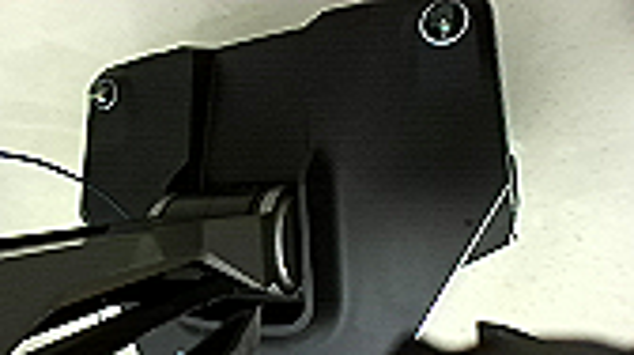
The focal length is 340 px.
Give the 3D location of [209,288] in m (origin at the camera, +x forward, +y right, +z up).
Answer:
(0.306, -0.095, -0.100)

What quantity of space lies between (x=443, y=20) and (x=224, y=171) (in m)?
0.36

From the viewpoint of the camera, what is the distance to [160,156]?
53.4cm

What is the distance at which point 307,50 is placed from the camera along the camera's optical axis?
0.46m

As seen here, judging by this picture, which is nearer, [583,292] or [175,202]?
[175,202]

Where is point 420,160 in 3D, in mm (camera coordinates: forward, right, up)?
(408, 125, 20)

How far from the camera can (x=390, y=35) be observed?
1.408 ft

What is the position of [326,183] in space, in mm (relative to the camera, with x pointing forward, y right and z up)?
(424, 13, -7)

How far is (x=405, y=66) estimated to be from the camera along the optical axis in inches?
16.63

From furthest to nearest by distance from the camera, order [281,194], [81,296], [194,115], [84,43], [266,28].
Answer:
[84,43] → [266,28] → [194,115] → [281,194] → [81,296]

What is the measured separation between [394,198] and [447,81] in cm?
15.4

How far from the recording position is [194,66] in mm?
539

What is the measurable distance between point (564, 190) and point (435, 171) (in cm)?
34.5

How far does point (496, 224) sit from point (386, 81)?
0.21m

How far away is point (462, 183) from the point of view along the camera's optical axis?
0.39 metres

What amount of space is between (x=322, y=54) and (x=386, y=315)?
0.33m

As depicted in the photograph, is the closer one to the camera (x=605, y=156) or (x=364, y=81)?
(x=364, y=81)

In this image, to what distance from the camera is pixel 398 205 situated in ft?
1.33

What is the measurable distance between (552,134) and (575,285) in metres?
0.26

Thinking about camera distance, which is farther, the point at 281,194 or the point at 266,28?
the point at 266,28

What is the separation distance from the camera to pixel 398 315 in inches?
15.48

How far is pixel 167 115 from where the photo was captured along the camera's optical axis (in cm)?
54.1

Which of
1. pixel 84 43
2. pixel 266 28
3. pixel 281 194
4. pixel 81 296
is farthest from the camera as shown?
pixel 84 43
